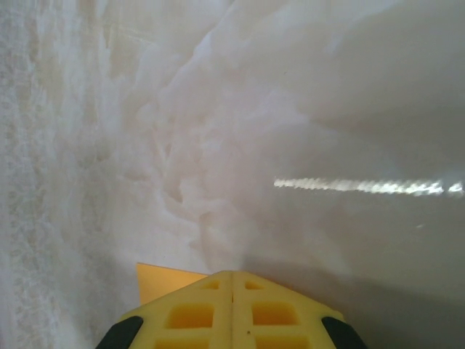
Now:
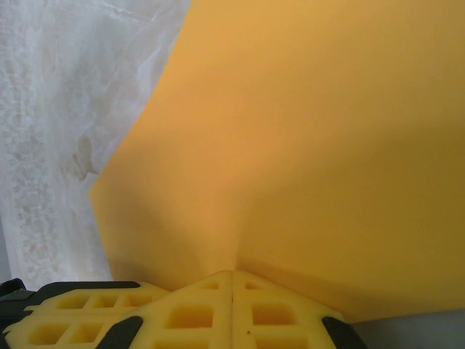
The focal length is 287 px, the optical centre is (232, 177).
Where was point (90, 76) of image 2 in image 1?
hidden
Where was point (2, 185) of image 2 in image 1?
[2, 238]
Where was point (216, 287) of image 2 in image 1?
on the gripper
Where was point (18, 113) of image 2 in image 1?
[37, 205]
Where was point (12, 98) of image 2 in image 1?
[32, 184]
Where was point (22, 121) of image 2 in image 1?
[41, 218]
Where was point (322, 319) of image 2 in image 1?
on the gripper
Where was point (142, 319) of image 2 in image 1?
on the gripper
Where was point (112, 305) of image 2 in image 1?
out of view
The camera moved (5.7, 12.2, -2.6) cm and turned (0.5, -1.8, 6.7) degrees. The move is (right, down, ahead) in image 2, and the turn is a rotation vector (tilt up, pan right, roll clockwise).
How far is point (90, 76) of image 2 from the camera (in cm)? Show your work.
Match in image 1: hidden, so can't triangulate
Estimated depth ≈ 16.2 cm
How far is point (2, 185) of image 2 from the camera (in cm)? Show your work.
Match in image 1: (2, 238)
Lens distortion: small
Without the rotation = (2, 238) rotated by (-0.5, 1.8, -6.7) degrees = (24, 264)
Parallax in y = 264 - 185 = 79 px
Pixels from centre = 264 - 177 = 87 px
Depth = (focal length · move down - pixels from centre · move ahead) / parallax = (287 · 12.2 - 87 · (-2.6)) / 79 = (3501.4 - (-226.2)) / 79 = 3727.6 / 79 = 47.2 cm
